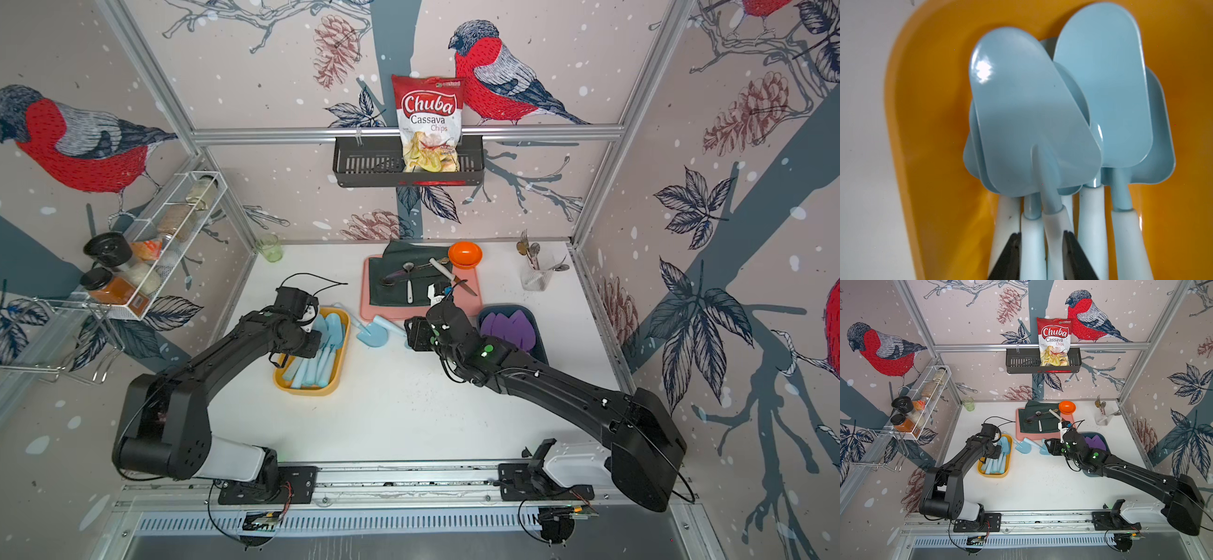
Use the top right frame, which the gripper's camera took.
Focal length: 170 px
(1) tell me up or down in the wrist image to point at the yellow box located at (1193, 128)
Solution: up
(2) Tell me whether the jaws would still fall short of the yellow box located at (1193, 128) once pushed 1.2 cm along their axis. True or false?
Solution: True
(3) My fingers vs the yellow box located at (1193, 128): how far apart, left to right? Give it in centimetres.
Solution: right 8.3
